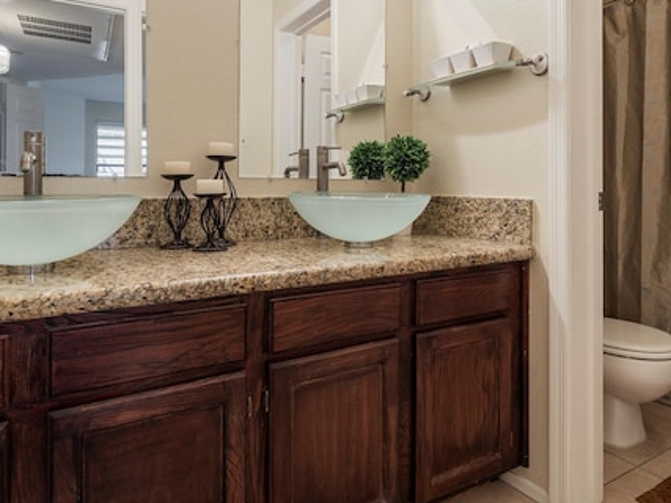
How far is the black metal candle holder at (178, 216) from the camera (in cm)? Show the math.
Edges: (178, 173), (176, 249)
True span ≈ 22.9 cm
Apparent span = √((178 − 176)² + (249 − 173)²) = 76 px
Focal length ≈ 460 px
Depth = focal length × true span / apparent span = 460 × 22.9 / 76 = 138.6 cm
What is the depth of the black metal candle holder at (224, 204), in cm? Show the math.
Edges: (221, 152), (234, 245)
True span ≈ 29.9 cm
Apparent span = √((234 − 221)² + (245 − 152)²) = 94 px
Depth = focal length × true span / apparent span = 460 × 29.9 / 94 = 146.3 cm
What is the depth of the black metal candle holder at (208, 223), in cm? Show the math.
Edges: (210, 195), (210, 252)
True span ≈ 17.1 cm
Apparent span = 252 − 195 = 57 px
Depth = focal length × true span / apparent span = 460 × 17.1 / 57 = 138.0 cm
